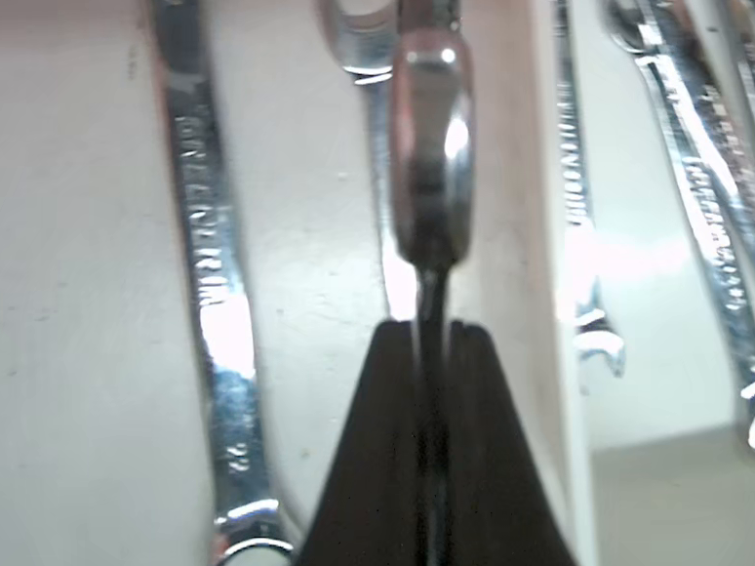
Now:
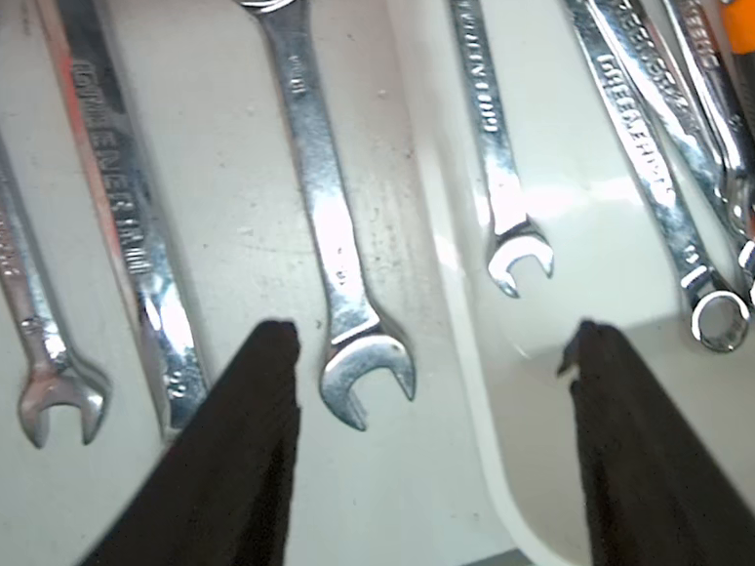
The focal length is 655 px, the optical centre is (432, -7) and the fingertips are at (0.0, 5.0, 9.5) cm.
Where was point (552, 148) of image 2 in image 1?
[630, 244]
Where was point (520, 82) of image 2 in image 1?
[608, 175]
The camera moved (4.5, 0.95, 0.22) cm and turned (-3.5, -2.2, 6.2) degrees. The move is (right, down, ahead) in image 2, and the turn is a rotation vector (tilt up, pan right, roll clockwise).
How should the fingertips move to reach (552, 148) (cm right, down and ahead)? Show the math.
Match in image 1: (630, 244)
Lens distortion: small
With the camera's turn undone = (630, 244) rotated by (3.5, 2.2, -6.2) degrees = (677, 178)
Disparity in x = 677 - 552 = 125 px
Pixels from centre = 677 - 432 = 245 px
Depth = (focal length * move right - pixels from centre * move ahead) / disparity = (655 * 4.5 - 245 * 0.22) / 125 = (2947.5 - 53.9) / 125 = 2893.6 / 125 = 23.1 cm
Right of the camera ~ 4.3 cm
Down from the camera ~ 5.1 cm
From the fingertips = (right, down, depth) - fingertips = (4.3, 5.1, 23.1) - (0.0, 5.0, 9.5) = (4.3, 0.1, 13.6) cm
Between the fingers? no
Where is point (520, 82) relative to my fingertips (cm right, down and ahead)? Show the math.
Match in image 1: (608, 175)
Lens distortion: small
With the camera's turn undone = (608, 175) rotated by (3.5, 2.2, -6.2) degrees = (649, 113)
Disparity in x = 649 - 520 = 129 px
Pixels from centre = 649 - 432 = 217 px
Depth = (focal length * move right - pixels from centre * move ahead) / disparity = (655 * 4.5 - 217 * 0.22) / 129 = (2947.5 - 47.74) / 129 = 2899.76 / 129 = 22.5 cm
Right of the camera ~ 3.0 cm
Down from the camera ~ 2.9 cm
From the fingertips = (right, down, depth) - fingertips = (3.0, 2.9, 22.5) - (0.0, 5.0, 9.5) = (3.0, -2.1, 13.0) cm
Between the fingers? no
